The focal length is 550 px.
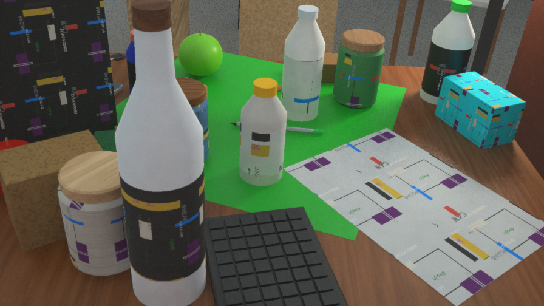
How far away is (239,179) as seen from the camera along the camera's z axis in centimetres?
74.5

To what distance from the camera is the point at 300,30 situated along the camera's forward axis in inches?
32.10

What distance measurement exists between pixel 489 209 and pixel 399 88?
1.140ft

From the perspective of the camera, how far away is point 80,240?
0.555m

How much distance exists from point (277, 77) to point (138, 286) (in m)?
0.557

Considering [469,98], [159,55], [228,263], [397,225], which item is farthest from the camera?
[469,98]

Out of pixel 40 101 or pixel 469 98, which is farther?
pixel 469 98

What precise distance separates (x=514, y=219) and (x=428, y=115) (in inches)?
10.65

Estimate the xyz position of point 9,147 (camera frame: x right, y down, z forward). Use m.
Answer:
(-0.316, -0.007, 0.663)

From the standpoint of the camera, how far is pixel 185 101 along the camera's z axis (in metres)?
0.465

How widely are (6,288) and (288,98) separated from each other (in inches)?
18.90

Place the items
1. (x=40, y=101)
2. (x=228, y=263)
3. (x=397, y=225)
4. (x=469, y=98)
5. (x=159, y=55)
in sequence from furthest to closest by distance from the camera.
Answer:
(x=469, y=98) → (x=40, y=101) → (x=397, y=225) → (x=228, y=263) → (x=159, y=55)

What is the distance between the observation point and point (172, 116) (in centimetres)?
45.1

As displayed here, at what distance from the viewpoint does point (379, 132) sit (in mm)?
869

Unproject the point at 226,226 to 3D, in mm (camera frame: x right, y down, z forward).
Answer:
(-53, 85, 639)

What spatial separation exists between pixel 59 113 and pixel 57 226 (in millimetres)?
209

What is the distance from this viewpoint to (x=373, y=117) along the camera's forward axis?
908mm

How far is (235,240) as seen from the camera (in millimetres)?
620

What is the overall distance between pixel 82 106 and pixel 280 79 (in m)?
0.369

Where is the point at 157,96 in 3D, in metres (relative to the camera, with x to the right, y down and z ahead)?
(-0.092, -0.045, 0.443)

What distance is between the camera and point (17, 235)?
62.1 cm
